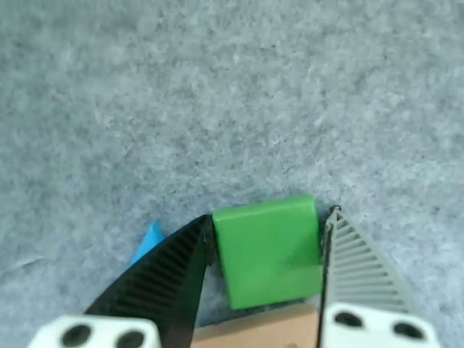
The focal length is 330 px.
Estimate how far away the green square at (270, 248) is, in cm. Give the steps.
Real span: about 3.6 cm
Edge pixels: (262, 202), (279, 300)
Span in pixels = sqrt((279 - 262)^2 + (300 - 202)^2) = 99 px
Depth = focal length * real span / span in pixels = 330 * 3.6 / 99 = 12.0 cm
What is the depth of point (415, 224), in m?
0.122
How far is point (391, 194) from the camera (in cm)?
12.0
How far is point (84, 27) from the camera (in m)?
0.112
